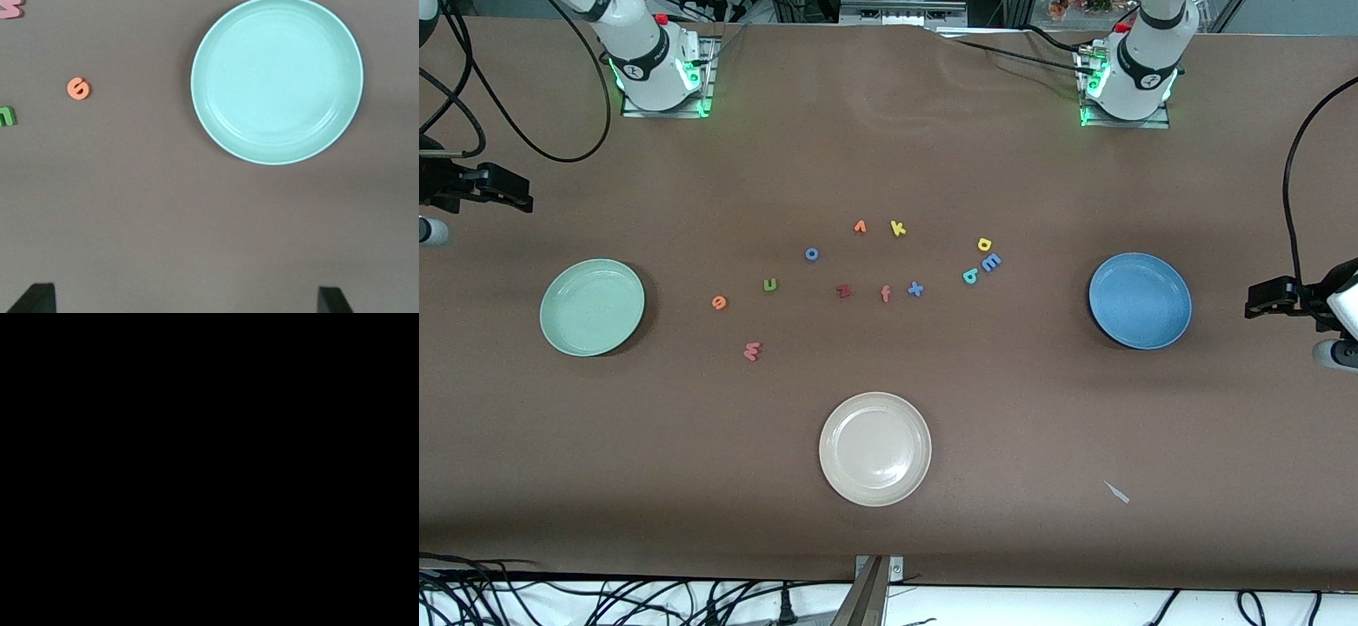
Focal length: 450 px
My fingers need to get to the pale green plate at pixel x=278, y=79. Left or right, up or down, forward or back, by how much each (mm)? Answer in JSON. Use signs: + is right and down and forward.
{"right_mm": 84, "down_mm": -82, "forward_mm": 379}

